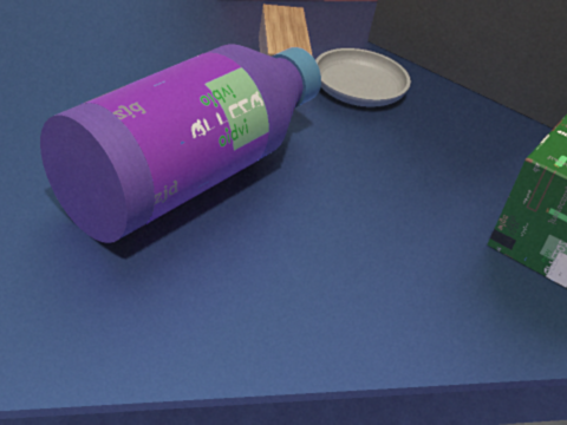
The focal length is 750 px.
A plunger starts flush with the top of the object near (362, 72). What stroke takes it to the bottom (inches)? Approximately 0.3 inches.
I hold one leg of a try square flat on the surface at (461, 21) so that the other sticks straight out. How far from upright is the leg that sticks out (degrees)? Approximately 90 degrees.
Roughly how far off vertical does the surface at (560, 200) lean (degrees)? Approximately 0 degrees.
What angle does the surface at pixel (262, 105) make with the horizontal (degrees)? Approximately 56 degrees.
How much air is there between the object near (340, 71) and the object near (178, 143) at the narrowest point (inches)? Approximately 1.3 inches.
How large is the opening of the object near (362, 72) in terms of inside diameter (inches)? Approximately 2.2 inches.
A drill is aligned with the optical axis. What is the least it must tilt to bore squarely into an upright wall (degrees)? Approximately 40 degrees.
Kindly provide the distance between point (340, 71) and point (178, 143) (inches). Approximately 7.3 inches.
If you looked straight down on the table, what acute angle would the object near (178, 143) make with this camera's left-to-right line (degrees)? Approximately 49 degrees.
